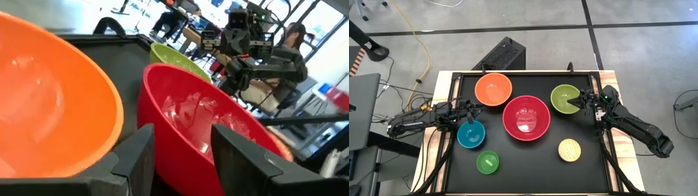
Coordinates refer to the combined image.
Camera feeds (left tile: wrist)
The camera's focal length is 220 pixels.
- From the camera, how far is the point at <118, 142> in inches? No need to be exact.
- 13 inches
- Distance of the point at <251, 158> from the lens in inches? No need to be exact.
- 3 inches
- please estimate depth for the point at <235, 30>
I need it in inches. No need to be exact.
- 23 inches
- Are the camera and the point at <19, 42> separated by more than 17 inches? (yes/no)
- no
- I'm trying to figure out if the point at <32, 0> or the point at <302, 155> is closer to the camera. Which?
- the point at <302, 155>
